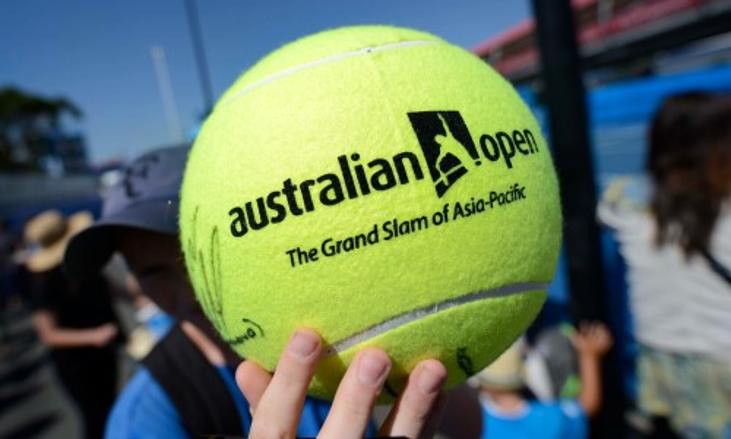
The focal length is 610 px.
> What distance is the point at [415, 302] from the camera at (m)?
0.350 m.
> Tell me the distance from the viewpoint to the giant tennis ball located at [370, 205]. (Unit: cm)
34.0 cm.
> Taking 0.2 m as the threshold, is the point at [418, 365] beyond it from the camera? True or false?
True.
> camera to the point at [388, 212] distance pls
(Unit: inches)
13.4 in.
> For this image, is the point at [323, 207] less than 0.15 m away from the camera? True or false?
False.
